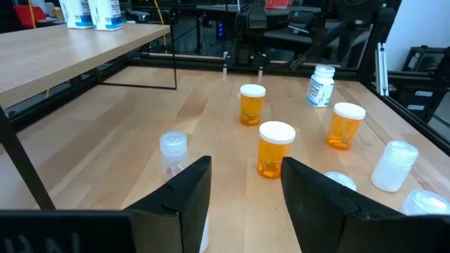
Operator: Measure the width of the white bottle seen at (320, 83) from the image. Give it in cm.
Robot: 4.9
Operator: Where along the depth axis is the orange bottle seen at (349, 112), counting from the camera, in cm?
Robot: 34.4
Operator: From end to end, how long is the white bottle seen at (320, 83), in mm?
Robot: 90
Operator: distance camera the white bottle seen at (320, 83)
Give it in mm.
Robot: 487
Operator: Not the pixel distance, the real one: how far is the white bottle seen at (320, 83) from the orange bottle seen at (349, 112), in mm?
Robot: 162
